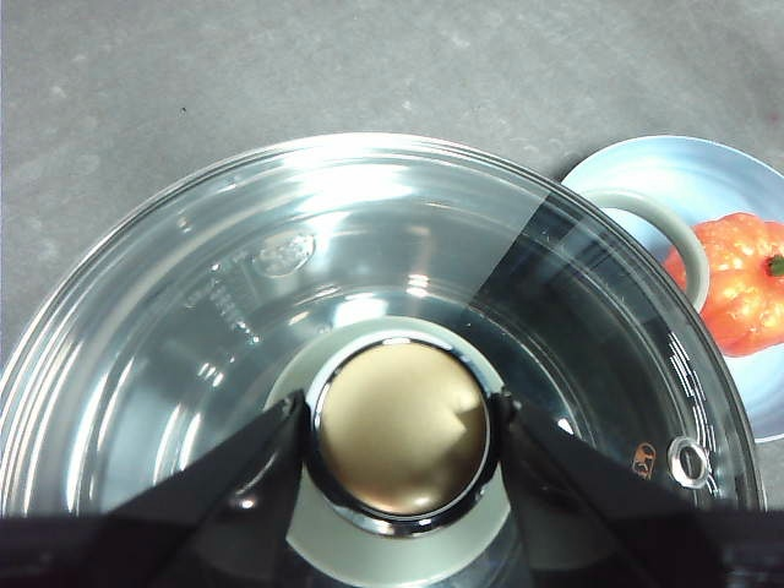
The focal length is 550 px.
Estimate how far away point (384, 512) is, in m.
0.114
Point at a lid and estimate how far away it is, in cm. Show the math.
Location: (300, 241)
Endpoints: (30, 325), (698, 318)
Span in the image = √((698 − 30)² + (325 − 318)²) = 668 px
Actual span ≈ 21.5 cm
Distance = focal length × actual span / span in the image = 550 × 21.5 / 668 = 17.7 cm
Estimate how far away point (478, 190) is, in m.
0.200
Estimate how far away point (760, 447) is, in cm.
33.0
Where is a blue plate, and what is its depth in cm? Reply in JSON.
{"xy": [706, 180], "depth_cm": 39.4}
